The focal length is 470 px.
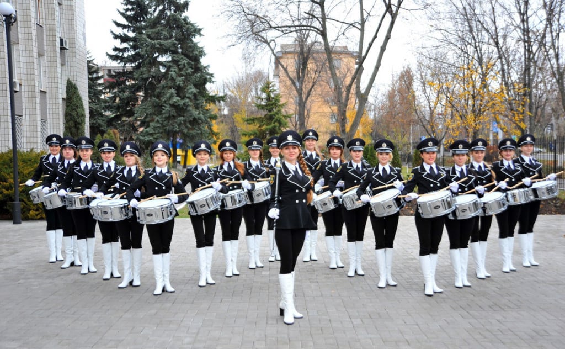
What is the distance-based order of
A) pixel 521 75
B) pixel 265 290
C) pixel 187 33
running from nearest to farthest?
pixel 265 290
pixel 521 75
pixel 187 33

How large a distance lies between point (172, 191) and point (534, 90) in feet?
83.5

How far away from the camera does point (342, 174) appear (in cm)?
833

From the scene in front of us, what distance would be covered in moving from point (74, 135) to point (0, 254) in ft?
52.3

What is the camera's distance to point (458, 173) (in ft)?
25.0

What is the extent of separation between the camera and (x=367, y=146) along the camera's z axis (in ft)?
96.9

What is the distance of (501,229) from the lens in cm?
847

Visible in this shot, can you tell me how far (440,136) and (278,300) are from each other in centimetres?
2815

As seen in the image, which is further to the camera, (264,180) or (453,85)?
(453,85)

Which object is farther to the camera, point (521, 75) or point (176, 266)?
point (521, 75)

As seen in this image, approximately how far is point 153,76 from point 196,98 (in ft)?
11.8

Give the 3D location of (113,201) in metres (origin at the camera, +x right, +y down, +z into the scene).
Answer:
(-2.61, 0.42, 7.34)

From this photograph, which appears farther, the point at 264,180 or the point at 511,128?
the point at 511,128

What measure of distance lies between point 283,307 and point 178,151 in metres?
49.7

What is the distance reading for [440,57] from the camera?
23828mm

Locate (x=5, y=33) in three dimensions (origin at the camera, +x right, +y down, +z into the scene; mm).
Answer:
(-10863, -5502, 18547)

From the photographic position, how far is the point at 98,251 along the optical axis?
10.8 m

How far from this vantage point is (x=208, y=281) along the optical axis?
7.94 meters

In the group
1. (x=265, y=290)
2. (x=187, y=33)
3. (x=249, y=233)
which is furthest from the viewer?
(x=187, y=33)

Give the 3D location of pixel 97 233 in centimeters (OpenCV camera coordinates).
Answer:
(-506, 161, 1298)

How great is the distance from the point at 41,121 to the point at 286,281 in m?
21.0

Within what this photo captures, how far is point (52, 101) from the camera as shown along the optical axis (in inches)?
960

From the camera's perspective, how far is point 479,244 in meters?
8.06
